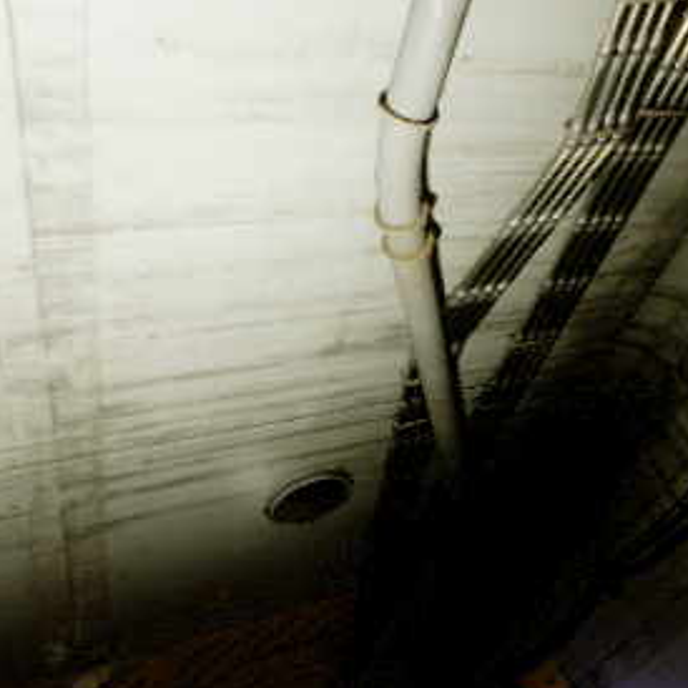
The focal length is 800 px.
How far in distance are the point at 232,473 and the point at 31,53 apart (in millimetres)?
3781

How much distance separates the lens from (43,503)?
5.99 metres

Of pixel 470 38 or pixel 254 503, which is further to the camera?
pixel 254 503

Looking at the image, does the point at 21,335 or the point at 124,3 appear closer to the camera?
the point at 124,3

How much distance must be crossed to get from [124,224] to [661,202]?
3.81m

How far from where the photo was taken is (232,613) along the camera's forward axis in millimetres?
8788

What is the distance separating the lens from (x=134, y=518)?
6.58 meters

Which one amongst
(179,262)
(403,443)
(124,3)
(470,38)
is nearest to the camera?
(124,3)

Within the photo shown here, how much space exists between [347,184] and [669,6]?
1.99 m

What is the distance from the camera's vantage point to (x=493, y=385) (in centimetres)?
681

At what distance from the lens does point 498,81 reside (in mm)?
4477

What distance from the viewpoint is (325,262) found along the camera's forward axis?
5.10 m

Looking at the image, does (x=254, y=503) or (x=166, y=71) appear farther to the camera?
(x=254, y=503)

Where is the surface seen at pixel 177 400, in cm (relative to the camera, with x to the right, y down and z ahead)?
(-110, 41, 562)

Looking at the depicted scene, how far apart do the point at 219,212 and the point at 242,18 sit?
42.8 inches

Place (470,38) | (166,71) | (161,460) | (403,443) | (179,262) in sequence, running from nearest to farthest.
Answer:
(166,71)
(470,38)
(179,262)
(161,460)
(403,443)

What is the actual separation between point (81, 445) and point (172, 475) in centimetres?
87

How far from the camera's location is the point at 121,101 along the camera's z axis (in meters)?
3.85

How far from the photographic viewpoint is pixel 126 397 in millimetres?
5423

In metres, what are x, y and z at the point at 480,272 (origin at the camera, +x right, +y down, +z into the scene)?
(0.96, -0.47, 5.47)

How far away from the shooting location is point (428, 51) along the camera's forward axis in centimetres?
385

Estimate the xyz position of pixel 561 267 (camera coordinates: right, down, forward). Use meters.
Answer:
(1.62, -0.55, 5.82)

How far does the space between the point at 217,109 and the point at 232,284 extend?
1211 mm
